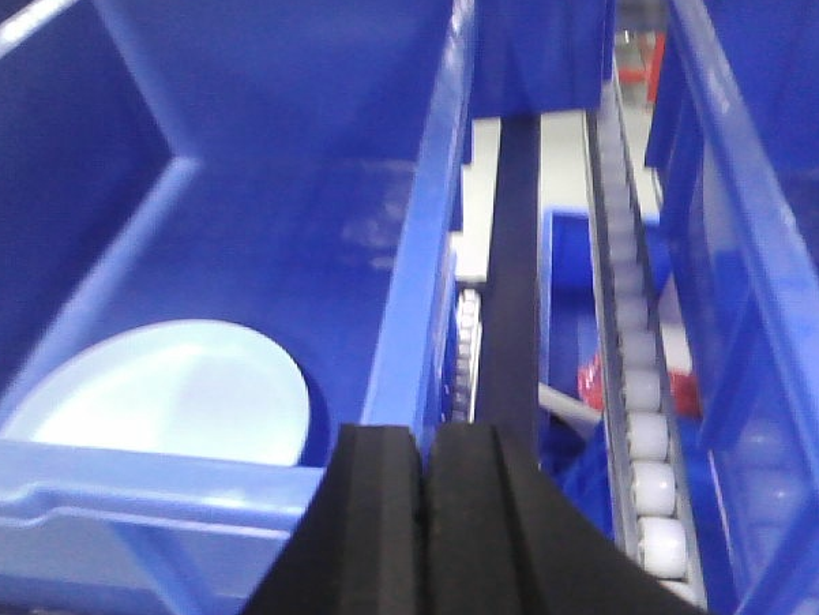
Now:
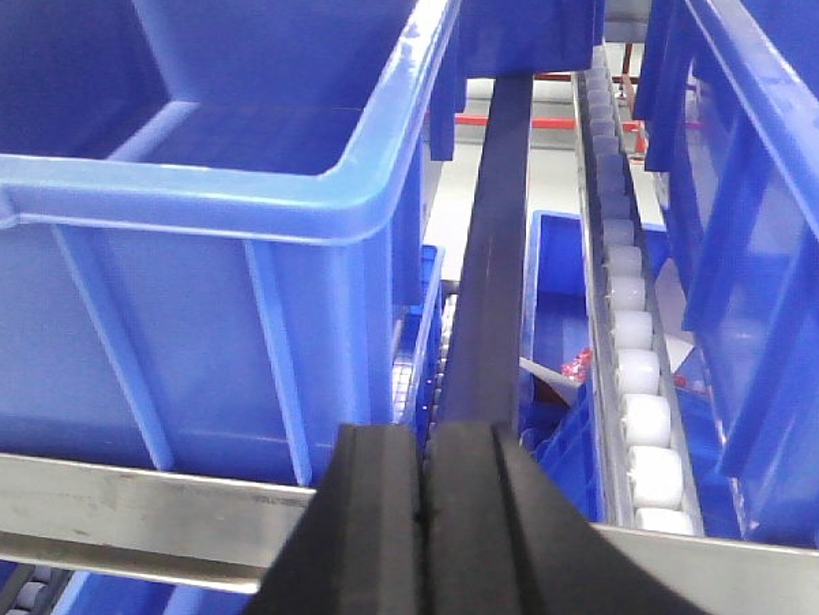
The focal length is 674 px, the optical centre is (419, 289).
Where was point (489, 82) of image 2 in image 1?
[497, 125]
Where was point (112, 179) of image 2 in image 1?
[143, 479]
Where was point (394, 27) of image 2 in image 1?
[398, 85]
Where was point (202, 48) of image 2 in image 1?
[202, 108]
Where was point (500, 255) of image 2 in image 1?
[519, 364]
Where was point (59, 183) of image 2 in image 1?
[91, 486]
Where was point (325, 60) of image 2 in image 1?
[328, 118]
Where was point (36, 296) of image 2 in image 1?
[72, 531]
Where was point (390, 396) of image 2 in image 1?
hidden
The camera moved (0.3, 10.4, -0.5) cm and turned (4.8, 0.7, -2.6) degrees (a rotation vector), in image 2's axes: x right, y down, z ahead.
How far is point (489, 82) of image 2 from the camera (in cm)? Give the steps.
In image 1: (497, 125)
Lens distortion: small
Corrected for the turn = (497, 125) rotated by (-4.8, -0.7, 2.6) degrees = (493, 187)
Shift in y = 187 − 82 = 105 px
Pixels from centre = 187 − 289 = -102 px
Depth = (focal length × move down − pixels from centre × move ahead) ÷ shift = (674 × 10.4 − (-102) × (-0.5)) ÷ 105 = (7009.6 − 51) ÷ 105 = 6958.6 ÷ 105 = 66.3 cm
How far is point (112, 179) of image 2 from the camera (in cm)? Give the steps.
In image 1: (143, 479)
Lens distortion: small
Corrected for the turn = (143, 479) rotated by (-4.8, -0.7, 2.6) degrees = (116, 529)
Shift in y = 529 − 179 = 350 px
Pixels from centre = 529 − 289 = 240 px
Depth = (focal length × move down − pixels from centre × move ahead) ÷ shift = (674 × 10.4 − 240 × (-0.5)) ÷ 350 = (7009.6 − (-120)) ÷ 350 = 7129.6 ÷ 350 = 20.4 cm
